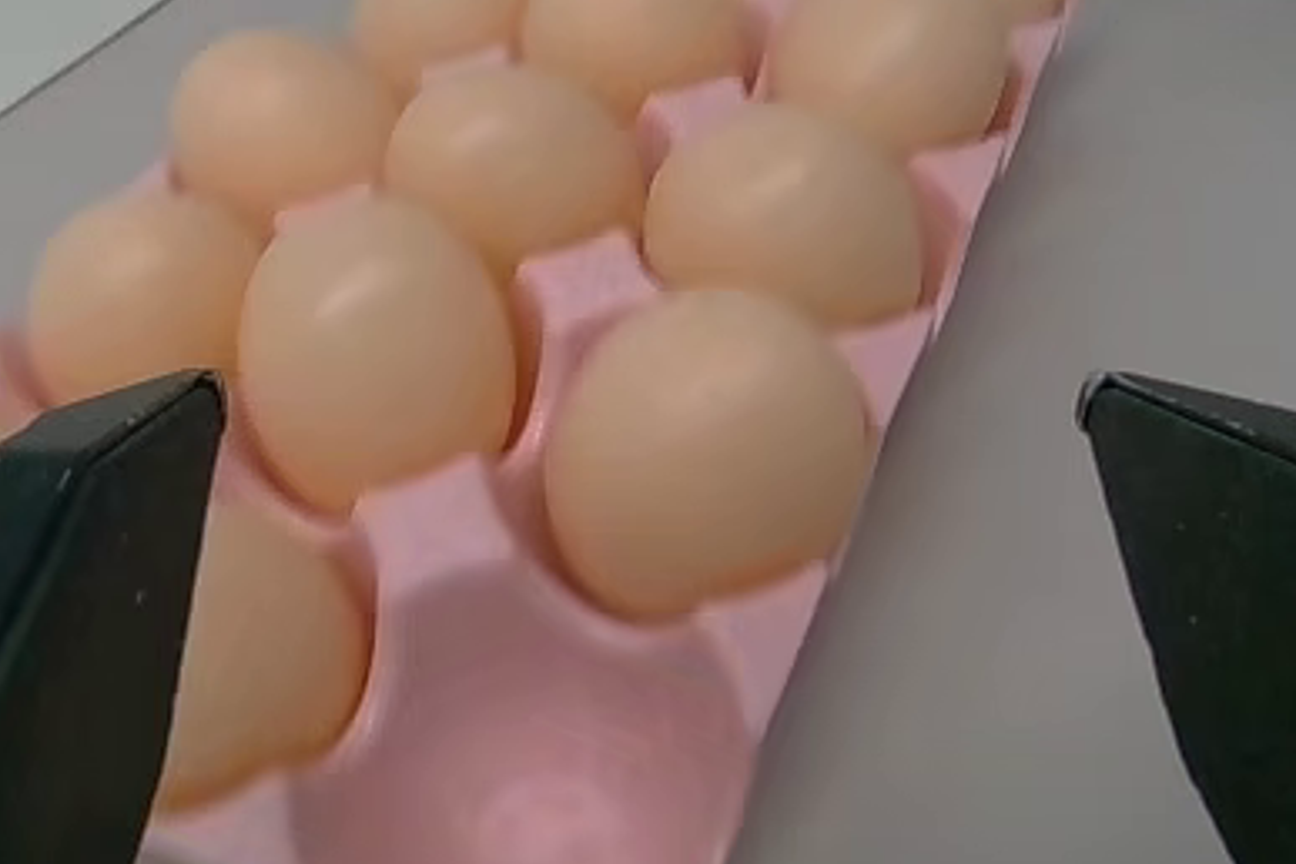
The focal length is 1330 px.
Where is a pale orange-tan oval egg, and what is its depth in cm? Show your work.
Pixel: (771, 202)
Edges: (656, 178), (922, 245)
Span in pixels = sqrt((922 - 656)^2 + (245 - 178)^2) = 274 px
Real span ≈ 4.1 cm
Distance = focal length * real span / span in pixels = 1330 * 4.1 / 274 = 19.9 cm
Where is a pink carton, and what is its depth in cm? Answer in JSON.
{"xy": [517, 828], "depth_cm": 16.2}
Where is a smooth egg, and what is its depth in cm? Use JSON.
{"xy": [279, 118], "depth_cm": 22.8}
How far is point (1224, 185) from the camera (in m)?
0.248
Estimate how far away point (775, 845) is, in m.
0.166
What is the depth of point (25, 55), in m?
0.349
